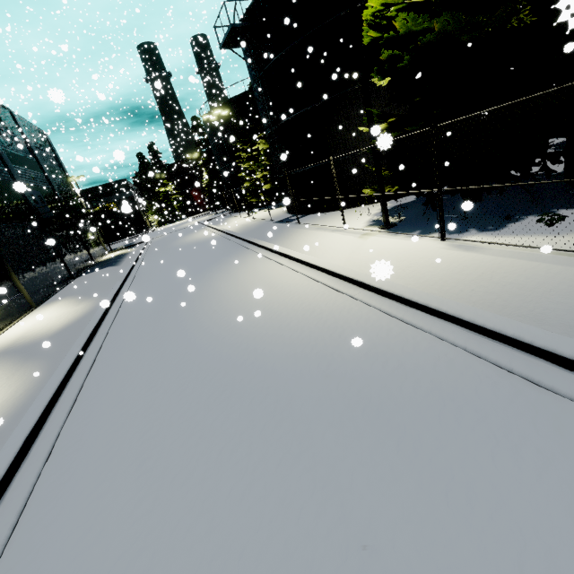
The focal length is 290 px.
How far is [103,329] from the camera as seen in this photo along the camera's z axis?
9.97 metres

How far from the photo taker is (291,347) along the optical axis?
5770 millimetres

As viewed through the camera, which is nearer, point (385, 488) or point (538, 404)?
point (385, 488)

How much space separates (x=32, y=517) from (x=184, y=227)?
44.8 m

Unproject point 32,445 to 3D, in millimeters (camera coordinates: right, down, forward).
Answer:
(-4554, 2835, 5141)

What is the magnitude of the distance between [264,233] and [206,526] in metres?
17.6

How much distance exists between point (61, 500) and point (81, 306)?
13.9 m

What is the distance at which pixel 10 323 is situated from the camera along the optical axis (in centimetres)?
1467

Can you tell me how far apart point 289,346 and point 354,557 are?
11.7ft

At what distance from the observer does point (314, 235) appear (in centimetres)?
1397

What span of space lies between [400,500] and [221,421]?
8.80 feet

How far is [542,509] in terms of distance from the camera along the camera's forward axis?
244cm

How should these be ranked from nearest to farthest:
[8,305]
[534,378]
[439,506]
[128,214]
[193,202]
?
[439,506]
[534,378]
[8,305]
[128,214]
[193,202]

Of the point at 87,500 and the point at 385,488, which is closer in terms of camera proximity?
the point at 385,488

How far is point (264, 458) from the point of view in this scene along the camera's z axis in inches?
143

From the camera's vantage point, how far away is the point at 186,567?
9.18ft

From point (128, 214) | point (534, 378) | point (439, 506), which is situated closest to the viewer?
point (439, 506)

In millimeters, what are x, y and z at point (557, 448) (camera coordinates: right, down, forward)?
(2661, 1593, 2824)

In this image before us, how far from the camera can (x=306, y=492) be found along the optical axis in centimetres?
312

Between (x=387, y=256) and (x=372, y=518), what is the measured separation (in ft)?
23.2

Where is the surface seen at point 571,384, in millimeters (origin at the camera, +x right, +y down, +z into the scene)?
(3287, 1123, 3312)

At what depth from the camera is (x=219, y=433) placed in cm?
423

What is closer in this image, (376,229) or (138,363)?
(138,363)
